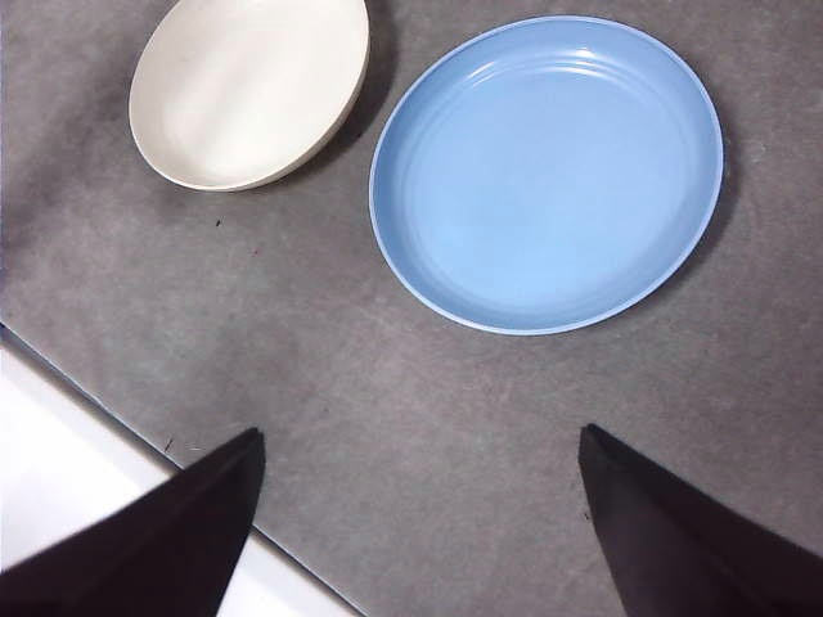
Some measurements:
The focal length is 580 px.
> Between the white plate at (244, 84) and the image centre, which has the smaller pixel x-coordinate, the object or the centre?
The object.
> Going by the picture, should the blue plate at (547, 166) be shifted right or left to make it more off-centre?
Right.
